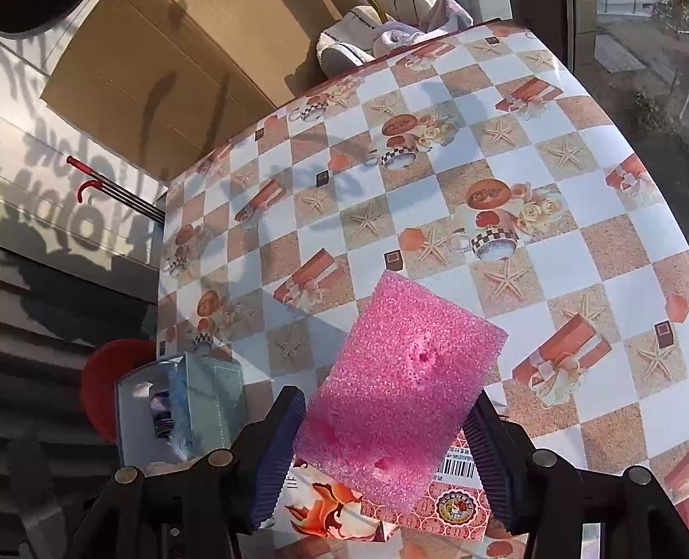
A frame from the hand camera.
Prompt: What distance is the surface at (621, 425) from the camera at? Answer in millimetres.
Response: ~215 mm

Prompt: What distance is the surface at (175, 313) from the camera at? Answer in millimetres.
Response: ~534 mm

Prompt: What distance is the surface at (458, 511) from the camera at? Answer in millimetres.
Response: ~145 mm

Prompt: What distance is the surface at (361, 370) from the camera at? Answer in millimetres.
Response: ~111 mm

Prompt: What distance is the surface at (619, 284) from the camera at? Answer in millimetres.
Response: ~256 mm

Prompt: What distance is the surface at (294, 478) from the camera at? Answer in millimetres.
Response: ~280 mm

